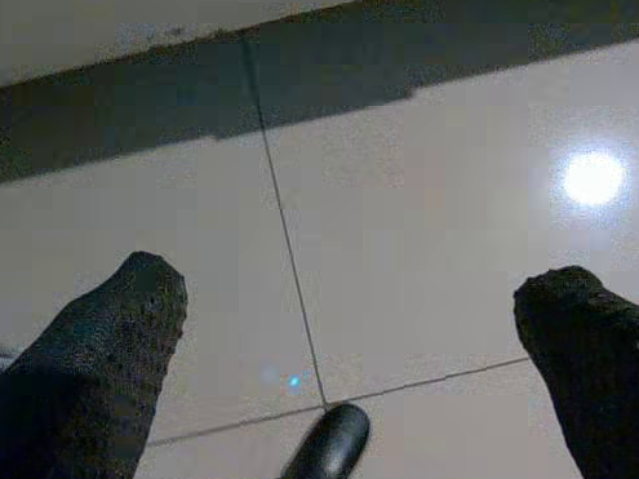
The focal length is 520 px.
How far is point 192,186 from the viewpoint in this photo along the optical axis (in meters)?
0.689

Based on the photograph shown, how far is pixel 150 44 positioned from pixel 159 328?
607 millimetres

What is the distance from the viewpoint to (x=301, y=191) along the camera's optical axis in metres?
0.682

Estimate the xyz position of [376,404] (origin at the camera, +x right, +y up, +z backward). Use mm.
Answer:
(69, -202, -629)

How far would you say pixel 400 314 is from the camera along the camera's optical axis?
0.648 meters

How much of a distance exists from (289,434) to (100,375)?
23.81 inches

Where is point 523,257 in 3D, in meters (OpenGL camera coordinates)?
(0.261, -0.023, -0.659)

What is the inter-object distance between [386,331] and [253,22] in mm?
406

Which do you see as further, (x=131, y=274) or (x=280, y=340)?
(x=280, y=340)

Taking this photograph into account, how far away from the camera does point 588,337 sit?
7.9 centimetres

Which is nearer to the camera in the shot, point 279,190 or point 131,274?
point 131,274

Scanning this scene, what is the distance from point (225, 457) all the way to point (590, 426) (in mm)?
619

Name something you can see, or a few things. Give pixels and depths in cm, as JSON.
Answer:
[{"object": "floor tiles", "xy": [590, 178], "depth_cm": 67.9}]

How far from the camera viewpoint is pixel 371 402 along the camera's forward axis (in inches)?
24.80

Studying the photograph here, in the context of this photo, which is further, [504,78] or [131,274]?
[504,78]

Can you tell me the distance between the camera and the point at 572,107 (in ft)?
2.288

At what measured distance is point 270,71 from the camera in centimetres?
70.4

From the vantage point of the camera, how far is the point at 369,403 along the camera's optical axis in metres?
0.630
